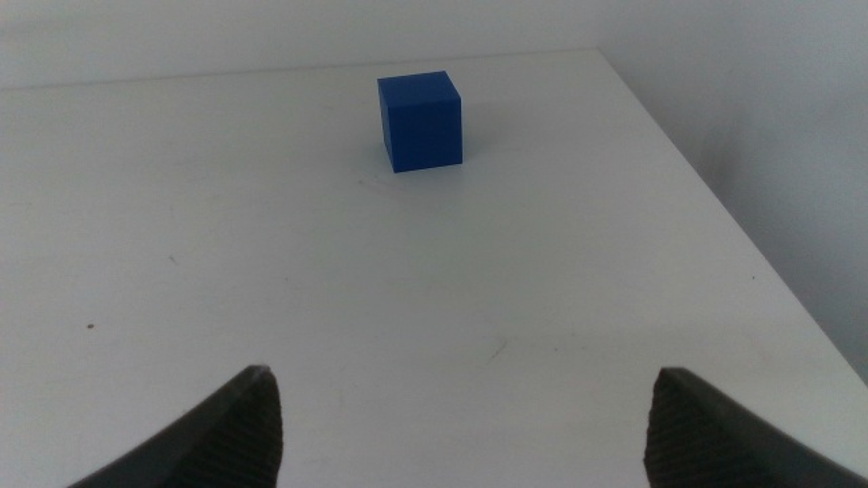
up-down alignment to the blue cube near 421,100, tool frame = 0.6 inches up
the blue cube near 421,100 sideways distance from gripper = 0.7 inches to the left
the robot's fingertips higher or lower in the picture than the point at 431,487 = higher
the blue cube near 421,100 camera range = 16.5 inches
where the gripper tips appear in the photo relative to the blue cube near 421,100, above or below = below
